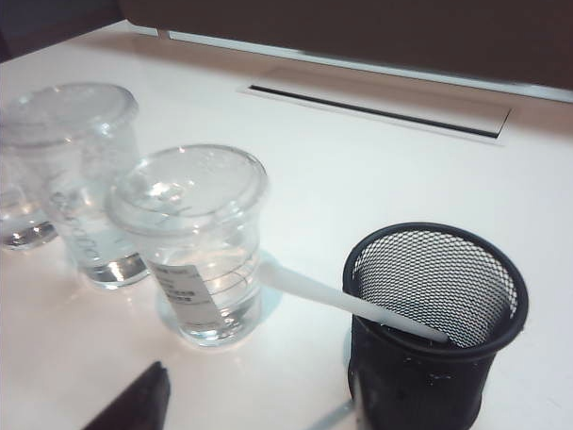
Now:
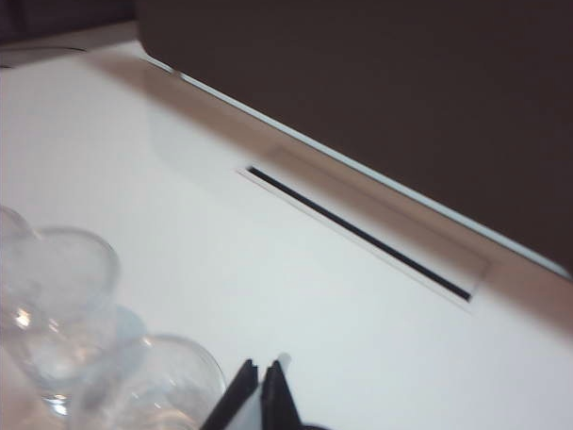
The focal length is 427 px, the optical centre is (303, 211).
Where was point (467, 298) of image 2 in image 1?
[496, 136]
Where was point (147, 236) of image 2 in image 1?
[163, 149]
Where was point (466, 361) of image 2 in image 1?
[510, 182]
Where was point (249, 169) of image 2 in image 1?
[250, 87]
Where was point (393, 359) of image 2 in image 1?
[433, 193]
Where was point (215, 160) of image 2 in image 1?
[216, 87]
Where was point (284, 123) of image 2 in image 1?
[276, 45]
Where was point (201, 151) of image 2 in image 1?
[200, 83]
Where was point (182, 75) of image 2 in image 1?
[169, 33]
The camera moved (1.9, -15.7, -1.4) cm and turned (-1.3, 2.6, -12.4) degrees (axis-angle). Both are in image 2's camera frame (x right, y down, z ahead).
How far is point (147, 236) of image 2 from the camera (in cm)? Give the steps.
Match in image 1: (163, 149)
Lens distortion: small
With the camera's turn undone = (163, 149) rotated by (1.3, -2.6, 12.4) degrees = (159, 107)
Disparity in y = 107 − 236 = -129 px
Pixels from centre = 107 − 211 = -104 px
Depth = (focal length × move down − pixels from centre × move ahead) ÷ disparity = (427 × (-15.7) − (-104) × (-1.4)) ÷ (-129) = (-6703.9 − 145.6) ÷ (-129) = -6849.5 ÷ (-129) = 53.1 cm
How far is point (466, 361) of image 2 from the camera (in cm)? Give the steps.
Match in image 1: (510, 182)
Lens distortion: small
With the camera's turn undone = (510, 182) rotated by (1.3, -2.6, 12.4) degrees = (489, 215)
Disparity in y = 215 − 361 = -146 px
Pixels from centre = 215 − 211 = 4 px
Depth = (focal length × move down − pixels from centre × move ahead) ÷ disparity = (427 × (-15.7) − 4 × (-1.4)) ÷ (-146) = (-6703.9 − (-5.6)) ÷ (-146) = -6698.3 ÷ (-146) = 45.9 cm
